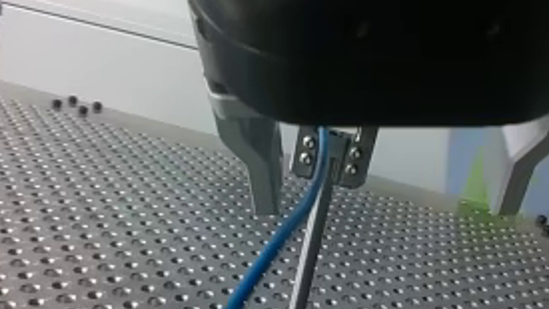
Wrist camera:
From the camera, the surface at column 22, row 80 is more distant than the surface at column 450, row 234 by 0.72 metres.
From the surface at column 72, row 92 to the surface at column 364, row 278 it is 0.95 metres.
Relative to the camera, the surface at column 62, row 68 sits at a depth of 1.21 metres.
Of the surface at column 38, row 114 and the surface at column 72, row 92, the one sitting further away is the surface at column 72, row 92.
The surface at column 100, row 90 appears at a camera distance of 1.20 metres.
